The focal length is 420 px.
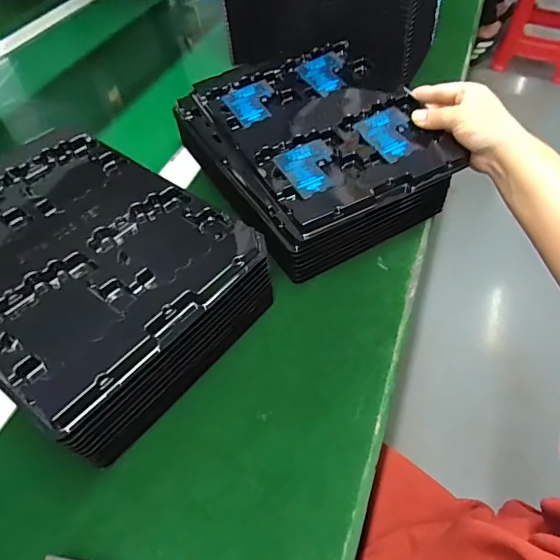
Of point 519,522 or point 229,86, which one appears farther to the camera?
point 229,86

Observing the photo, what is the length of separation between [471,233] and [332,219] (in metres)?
0.915

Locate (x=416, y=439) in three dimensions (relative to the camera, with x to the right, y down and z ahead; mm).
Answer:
(354, 412, 1036)

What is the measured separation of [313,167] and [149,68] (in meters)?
0.789

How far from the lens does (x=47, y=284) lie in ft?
1.214

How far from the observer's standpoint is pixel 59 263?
36.7cm

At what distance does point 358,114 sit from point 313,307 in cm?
23.3

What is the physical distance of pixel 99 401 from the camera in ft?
0.970

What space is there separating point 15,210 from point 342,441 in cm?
35.1

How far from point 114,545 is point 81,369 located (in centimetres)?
12.7

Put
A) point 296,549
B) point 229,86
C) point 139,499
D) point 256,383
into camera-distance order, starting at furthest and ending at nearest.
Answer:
point 229,86 > point 256,383 > point 139,499 > point 296,549

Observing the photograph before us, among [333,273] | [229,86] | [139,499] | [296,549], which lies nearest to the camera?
[296,549]

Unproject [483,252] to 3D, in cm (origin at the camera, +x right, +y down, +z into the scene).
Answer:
(57.3, -7.7, 114.2)

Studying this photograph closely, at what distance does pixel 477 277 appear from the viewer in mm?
1211

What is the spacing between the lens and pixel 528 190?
1.274ft

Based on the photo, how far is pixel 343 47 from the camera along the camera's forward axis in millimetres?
567

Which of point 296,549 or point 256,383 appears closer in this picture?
point 296,549

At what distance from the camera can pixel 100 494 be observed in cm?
32.5

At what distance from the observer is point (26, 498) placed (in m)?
0.325

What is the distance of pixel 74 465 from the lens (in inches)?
13.31

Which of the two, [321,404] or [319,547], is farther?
[321,404]

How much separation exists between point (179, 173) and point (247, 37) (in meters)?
0.282

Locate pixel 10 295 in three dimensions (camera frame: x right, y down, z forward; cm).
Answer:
(-20.4, 1.3, 34.9)
